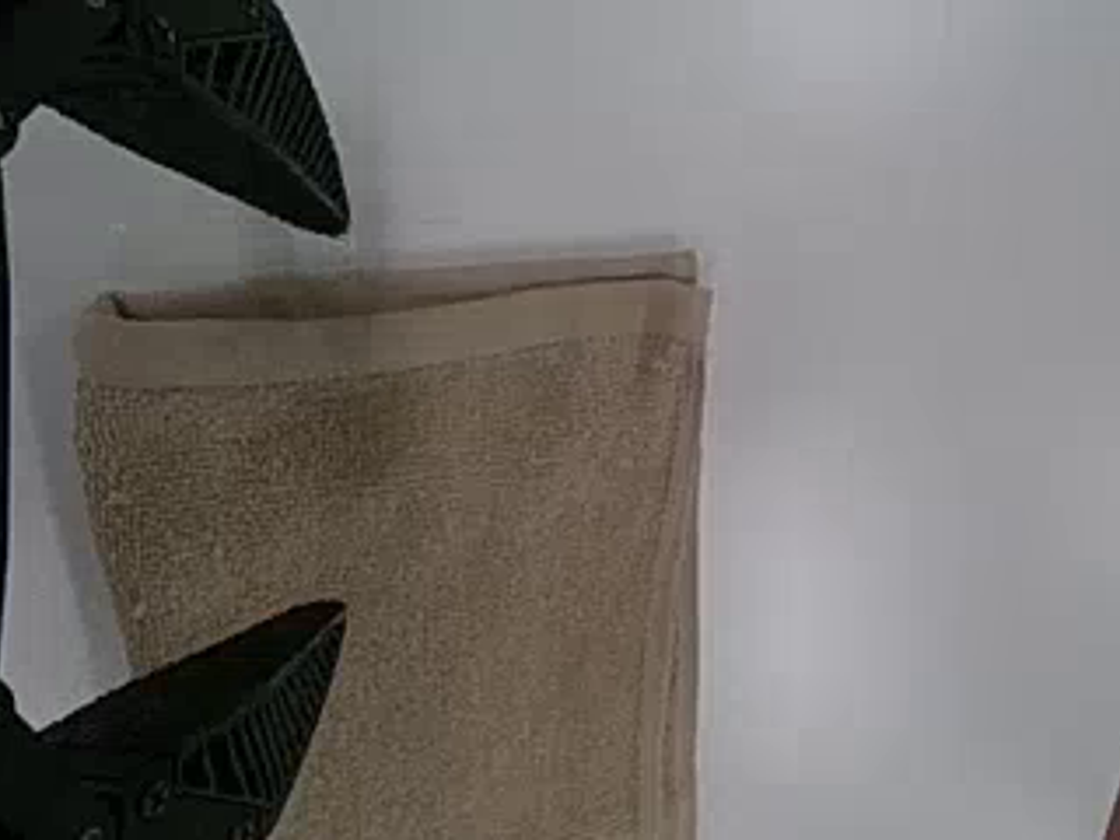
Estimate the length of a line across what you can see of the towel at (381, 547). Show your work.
Actual size ≈ 16.9 cm
Edge pixels: (99, 547), (694, 547)
Apparent size = 694 - 99 = 595 px
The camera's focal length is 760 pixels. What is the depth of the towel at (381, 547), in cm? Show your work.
Depth = focal length · actual size / apparent size = 760 · 16.9 / 595 = 21.6 cm
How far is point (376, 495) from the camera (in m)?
0.211
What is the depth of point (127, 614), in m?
0.185
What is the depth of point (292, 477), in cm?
19.8
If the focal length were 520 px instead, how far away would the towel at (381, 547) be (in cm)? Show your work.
Depth = focal length · actual size / apparent size = 520 · 16.9 / 595 = 14.8 cm
